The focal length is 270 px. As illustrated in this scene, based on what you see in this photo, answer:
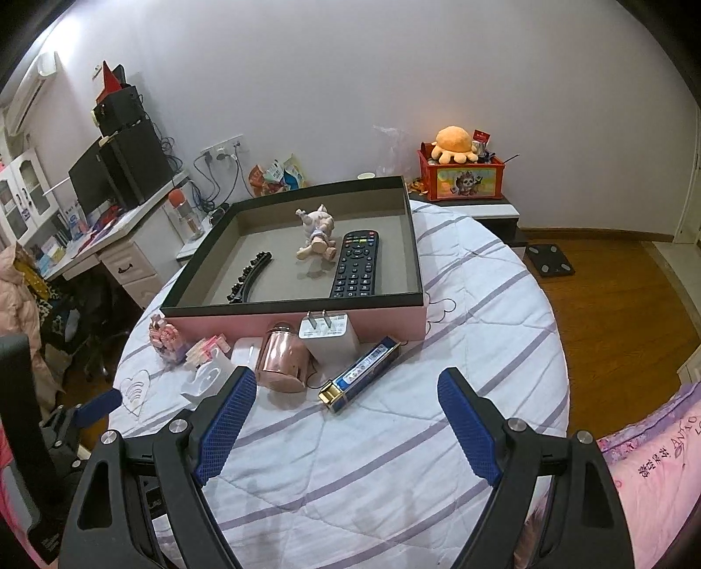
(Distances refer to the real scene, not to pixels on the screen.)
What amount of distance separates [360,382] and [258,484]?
0.397 feet

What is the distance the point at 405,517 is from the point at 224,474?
15.0 centimetres

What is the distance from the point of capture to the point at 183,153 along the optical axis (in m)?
1.06

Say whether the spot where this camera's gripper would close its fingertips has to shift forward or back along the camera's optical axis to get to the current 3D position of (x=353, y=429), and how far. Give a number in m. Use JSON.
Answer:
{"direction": "forward", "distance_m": 0.066}

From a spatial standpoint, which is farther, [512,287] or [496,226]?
[496,226]

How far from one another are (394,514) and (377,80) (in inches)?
49.13

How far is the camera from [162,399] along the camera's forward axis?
24.0cm

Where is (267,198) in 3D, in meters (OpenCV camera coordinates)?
(-0.124, -0.163, 0.399)

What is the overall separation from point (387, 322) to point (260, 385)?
131 millimetres

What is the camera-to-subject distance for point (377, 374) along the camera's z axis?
222 millimetres

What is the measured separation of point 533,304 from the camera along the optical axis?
0.23 m

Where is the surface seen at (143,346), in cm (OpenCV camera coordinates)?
(-28.8, 6.6, 30.2)

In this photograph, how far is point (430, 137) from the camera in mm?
987

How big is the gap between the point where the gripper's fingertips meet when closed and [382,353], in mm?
95

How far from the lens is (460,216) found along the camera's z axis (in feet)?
1.17

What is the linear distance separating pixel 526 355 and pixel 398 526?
0.17 metres

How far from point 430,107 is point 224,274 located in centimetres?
107.4

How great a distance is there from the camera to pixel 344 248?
326 millimetres

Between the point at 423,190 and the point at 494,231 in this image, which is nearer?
the point at 494,231

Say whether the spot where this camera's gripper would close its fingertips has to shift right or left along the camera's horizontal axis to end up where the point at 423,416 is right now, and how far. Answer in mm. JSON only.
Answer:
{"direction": "right", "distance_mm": 59}

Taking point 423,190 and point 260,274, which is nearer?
point 260,274

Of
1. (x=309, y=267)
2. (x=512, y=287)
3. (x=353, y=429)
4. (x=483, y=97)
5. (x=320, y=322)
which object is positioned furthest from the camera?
(x=483, y=97)

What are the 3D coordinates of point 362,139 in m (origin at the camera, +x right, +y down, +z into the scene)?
(0.075, -0.700, 1.025)

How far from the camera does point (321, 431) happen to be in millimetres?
198

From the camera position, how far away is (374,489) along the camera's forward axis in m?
0.16

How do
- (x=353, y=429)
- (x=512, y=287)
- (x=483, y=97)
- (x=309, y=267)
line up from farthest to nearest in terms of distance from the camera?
(x=483, y=97) > (x=309, y=267) > (x=512, y=287) > (x=353, y=429)

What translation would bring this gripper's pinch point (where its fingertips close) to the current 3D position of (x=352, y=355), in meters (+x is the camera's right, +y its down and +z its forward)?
(0.005, 0.010, 0.100)
